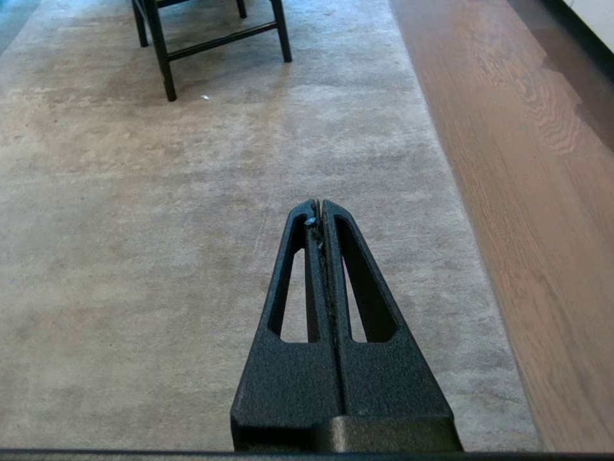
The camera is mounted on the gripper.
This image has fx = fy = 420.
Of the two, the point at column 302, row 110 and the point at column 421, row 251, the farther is the point at column 302, row 110.
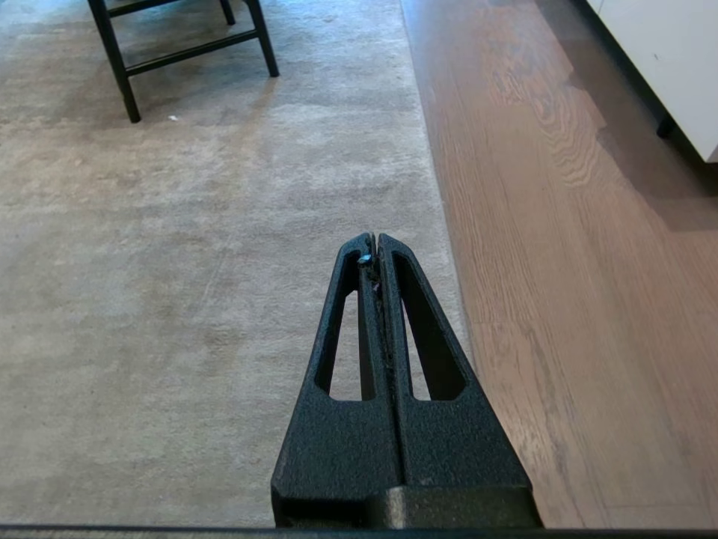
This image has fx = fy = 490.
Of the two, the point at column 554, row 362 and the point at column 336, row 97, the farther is the point at column 336, row 97.
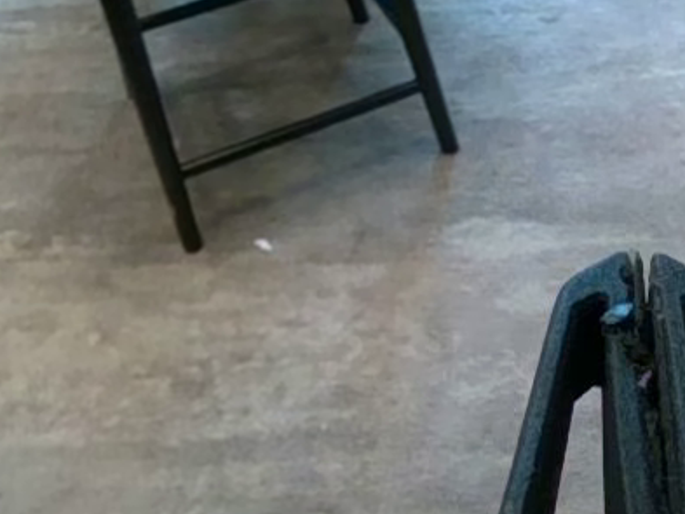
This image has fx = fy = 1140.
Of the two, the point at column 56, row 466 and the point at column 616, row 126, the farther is the point at column 616, row 126.
